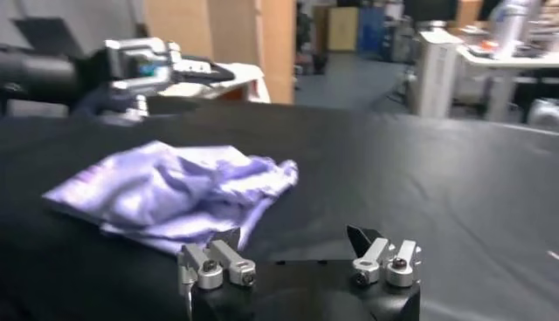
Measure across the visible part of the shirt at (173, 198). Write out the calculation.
True size ≈ 29.0 cm
Edges: (51, 190), (270, 205)
Size in the image = √((270 - 51)² + (205 - 190)²) = 220 px
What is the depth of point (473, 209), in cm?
34.7
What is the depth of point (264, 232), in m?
0.331
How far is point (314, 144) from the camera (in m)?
0.538
